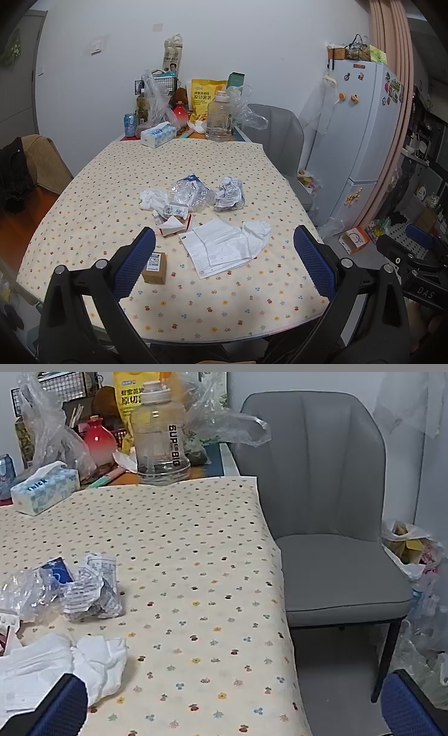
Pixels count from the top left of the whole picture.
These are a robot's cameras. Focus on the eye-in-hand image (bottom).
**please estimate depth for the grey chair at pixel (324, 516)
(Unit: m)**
1.183 m

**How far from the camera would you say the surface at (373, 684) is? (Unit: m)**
1.151 m

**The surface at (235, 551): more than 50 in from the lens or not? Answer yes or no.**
no

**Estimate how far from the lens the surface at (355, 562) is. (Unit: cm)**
102.8 cm

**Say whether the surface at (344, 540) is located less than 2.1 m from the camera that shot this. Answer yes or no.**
yes

